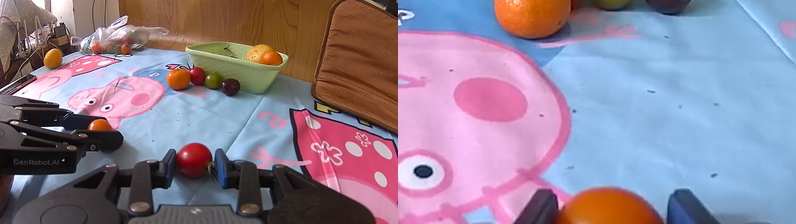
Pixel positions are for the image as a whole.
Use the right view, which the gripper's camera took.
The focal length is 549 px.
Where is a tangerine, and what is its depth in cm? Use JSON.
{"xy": [531, 9], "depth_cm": 26.0}
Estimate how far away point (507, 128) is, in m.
0.21
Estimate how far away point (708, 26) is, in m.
0.30
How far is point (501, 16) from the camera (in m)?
0.27
